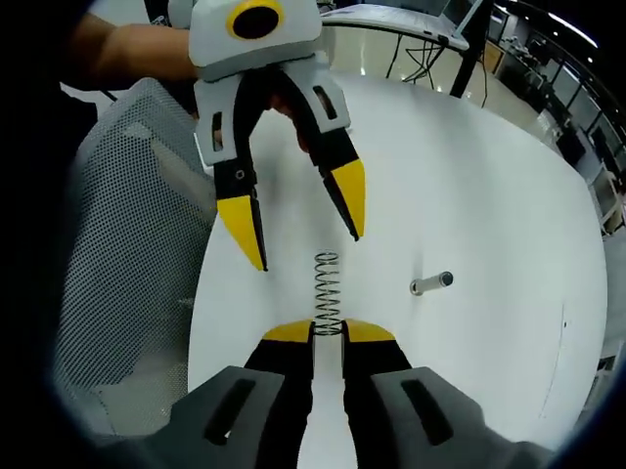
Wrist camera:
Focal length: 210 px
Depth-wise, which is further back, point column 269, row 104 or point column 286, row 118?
Point column 286, row 118.
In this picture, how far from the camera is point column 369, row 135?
262 mm or so.
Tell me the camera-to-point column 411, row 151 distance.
Around 250 mm.
